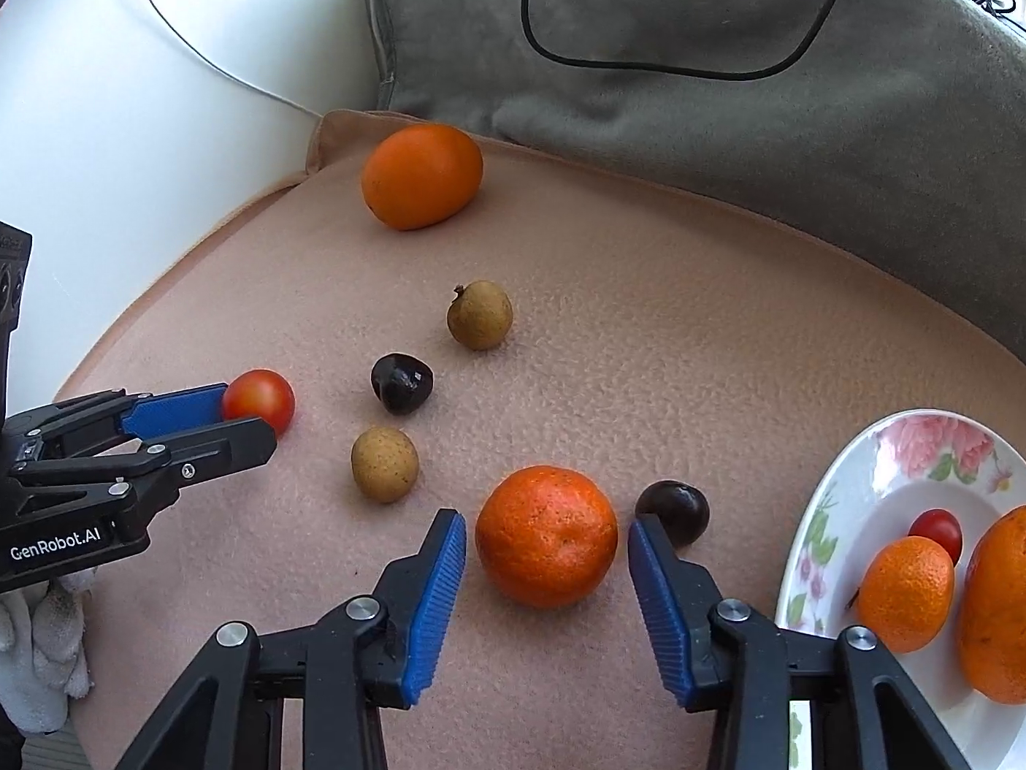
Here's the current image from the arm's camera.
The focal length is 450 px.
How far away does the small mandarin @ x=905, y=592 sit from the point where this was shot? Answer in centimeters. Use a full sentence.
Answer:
The range from the camera to the small mandarin @ x=905, y=592 is 9.1 centimeters.
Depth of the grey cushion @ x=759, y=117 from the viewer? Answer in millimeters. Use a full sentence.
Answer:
From the viewpoint of this photo, the grey cushion @ x=759, y=117 is 168 millimeters away.
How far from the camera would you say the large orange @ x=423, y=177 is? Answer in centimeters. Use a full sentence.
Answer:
Looking through the camera, the large orange @ x=423, y=177 is about 22.2 centimeters away.
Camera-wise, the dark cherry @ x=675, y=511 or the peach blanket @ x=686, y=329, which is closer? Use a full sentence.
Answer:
Of the two, the dark cherry @ x=675, y=511 and the peach blanket @ x=686, y=329, the one nearest the camera is the dark cherry.
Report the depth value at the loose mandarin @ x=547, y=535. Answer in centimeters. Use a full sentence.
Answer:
Relative to the camera, the loose mandarin @ x=547, y=535 sits at a depth of 11.3 centimeters.
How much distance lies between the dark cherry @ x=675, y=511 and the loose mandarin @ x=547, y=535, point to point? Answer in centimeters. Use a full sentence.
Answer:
The distance separating the dark cherry @ x=675, y=511 and the loose mandarin @ x=547, y=535 is roughly 4.1 centimeters.
